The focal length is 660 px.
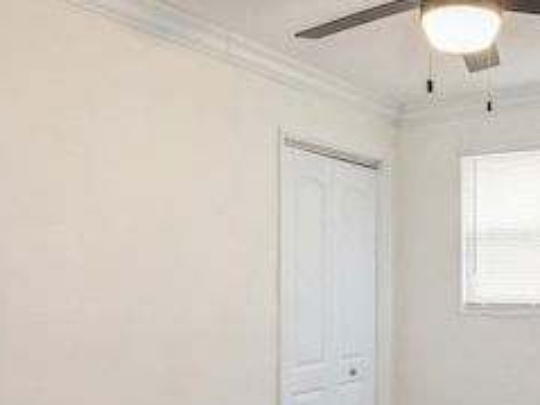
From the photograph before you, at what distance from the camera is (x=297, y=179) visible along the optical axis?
3631 mm

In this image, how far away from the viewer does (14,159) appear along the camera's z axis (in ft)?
8.39

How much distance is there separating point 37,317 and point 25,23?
1.00m

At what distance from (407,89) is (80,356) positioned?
225cm

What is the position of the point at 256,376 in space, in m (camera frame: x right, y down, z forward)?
(-0.06, 0.84, 3.21)

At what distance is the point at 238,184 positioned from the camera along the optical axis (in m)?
3.25

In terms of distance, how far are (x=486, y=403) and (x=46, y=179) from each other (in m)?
2.54

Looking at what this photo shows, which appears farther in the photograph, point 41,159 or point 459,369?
point 459,369

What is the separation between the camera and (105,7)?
2.85 meters

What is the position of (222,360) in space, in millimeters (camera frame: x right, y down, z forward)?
(-200, 725, 3084)

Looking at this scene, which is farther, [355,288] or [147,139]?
[355,288]

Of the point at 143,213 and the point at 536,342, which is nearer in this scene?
the point at 143,213

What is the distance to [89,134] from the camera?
9.05ft

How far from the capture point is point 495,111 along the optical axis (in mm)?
3793

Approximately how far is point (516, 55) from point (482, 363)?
174cm

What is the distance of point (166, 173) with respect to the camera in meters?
2.97

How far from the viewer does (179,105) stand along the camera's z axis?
3.06m

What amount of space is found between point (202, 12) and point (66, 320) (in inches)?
53.2

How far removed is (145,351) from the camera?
9.26ft

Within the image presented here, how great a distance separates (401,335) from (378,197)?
2.89 ft

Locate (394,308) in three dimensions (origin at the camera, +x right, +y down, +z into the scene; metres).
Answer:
(0.78, 0.67, 4.09)
